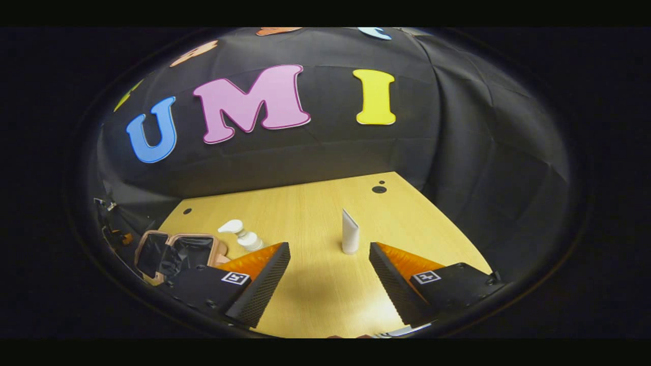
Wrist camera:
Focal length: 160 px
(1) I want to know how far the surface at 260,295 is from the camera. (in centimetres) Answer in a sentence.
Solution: The camera sees the surface at 260,295 at a depth of 6.6 cm.
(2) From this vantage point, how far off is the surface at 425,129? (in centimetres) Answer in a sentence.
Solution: The surface at 425,129 appears at a camera distance of 50.7 cm.
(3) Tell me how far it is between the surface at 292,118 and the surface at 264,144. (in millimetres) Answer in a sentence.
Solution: The estimated distance from the surface at 264,144 to the surface at 292,118 is 138 mm.
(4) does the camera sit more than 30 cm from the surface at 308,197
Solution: Yes.
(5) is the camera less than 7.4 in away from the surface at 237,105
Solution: No.
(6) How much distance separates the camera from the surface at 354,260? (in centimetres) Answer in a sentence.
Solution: The camera sees the surface at 354,260 at a depth of 32.0 cm.
